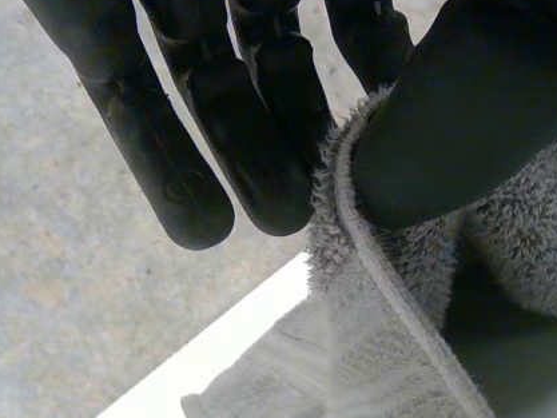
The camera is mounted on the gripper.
**does the camera sit more than 100 cm from the spot at (156, 401)
Return a boolean.**
False

**From the camera, how far is the spot at (23, 11) (centimeters)?**
62.2 cm.

**Checking: how far is the spot at (156, 401) from the spot at (151, 247) (centimeters)?**
18.6 cm.

**Measure the straight-line distance from the spot at (139, 327) to the spot at (138, 207). I need it in centimeters.**
14.5 cm.

**In three-dimensional space, how far apart are the spot at (176, 275) and the spot at (39, 146) (centimeters)?**
21.1 cm.

